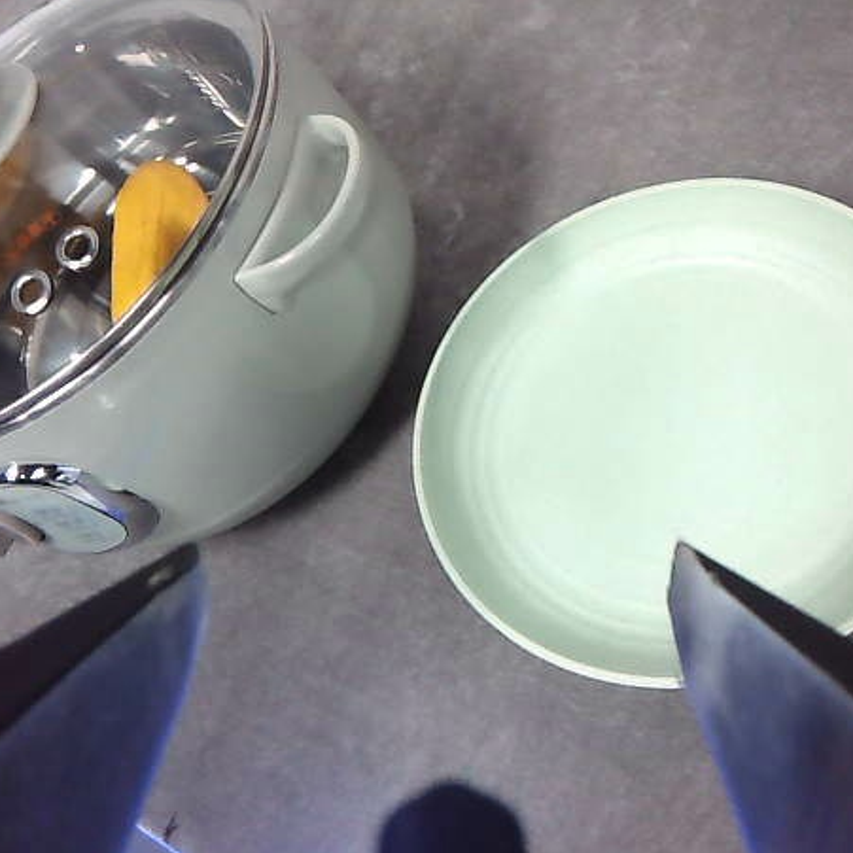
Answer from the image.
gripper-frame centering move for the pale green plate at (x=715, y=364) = right by 10.8cm, then down by 3.4cm
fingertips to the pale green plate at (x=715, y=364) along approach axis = 19.8cm
